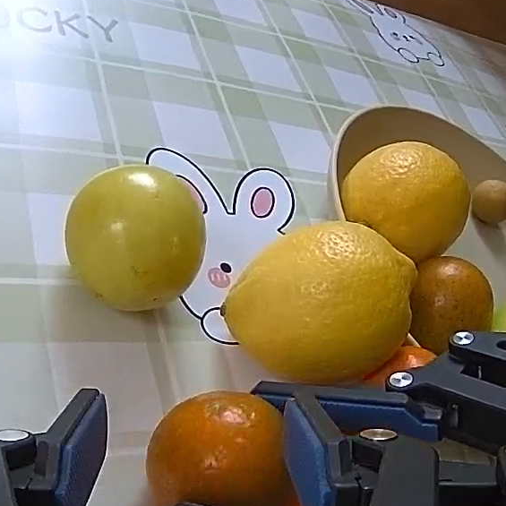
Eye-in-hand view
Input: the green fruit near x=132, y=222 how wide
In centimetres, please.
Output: 4.4
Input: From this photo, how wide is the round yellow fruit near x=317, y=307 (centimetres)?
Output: 5.5
